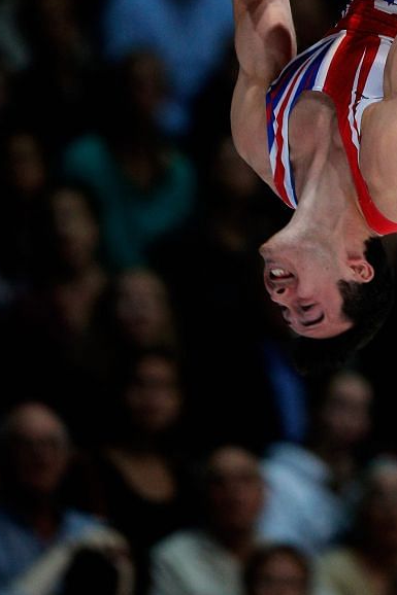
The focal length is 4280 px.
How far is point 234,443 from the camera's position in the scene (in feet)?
59.2

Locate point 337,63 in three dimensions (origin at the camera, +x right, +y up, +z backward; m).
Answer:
(0.36, 0.61, -11.06)

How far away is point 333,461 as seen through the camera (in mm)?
18125

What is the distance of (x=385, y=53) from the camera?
10.9m

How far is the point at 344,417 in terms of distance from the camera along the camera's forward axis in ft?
59.3

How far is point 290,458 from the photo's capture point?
17.8m

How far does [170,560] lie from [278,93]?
15.6ft

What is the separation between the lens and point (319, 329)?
11.3 metres

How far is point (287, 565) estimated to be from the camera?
15650 mm

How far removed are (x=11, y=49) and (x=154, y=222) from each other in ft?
3.63

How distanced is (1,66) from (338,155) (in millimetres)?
7840

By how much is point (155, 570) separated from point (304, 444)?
2.59 meters

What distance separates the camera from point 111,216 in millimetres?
19369

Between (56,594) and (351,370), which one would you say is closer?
(56,594)

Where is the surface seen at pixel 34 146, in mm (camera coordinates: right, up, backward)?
(-706, 650, -18410)

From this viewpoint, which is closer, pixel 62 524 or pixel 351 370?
pixel 62 524

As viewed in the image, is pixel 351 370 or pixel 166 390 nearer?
pixel 166 390

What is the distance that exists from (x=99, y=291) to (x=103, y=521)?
6.71 ft

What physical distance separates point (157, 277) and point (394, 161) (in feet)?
26.9

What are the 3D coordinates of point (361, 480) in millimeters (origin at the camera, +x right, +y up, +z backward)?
(672, -755, -17673)

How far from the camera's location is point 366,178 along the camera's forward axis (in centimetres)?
1059
